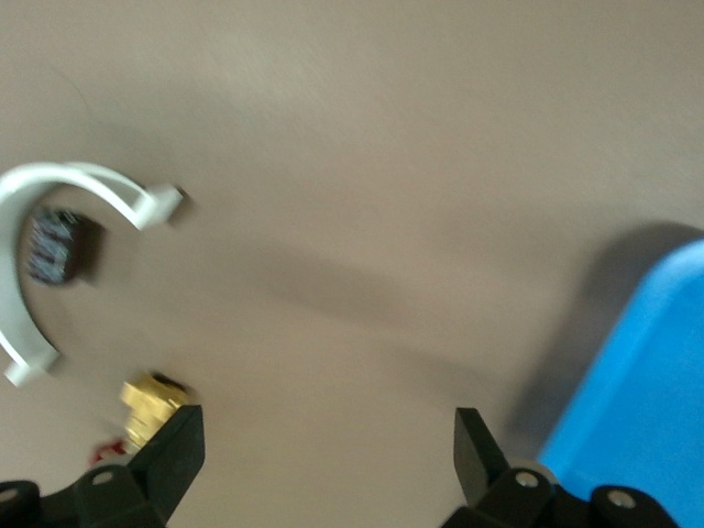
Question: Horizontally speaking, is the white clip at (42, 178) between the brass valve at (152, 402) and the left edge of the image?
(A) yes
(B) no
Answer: A

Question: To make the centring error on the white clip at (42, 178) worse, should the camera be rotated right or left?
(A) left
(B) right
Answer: B

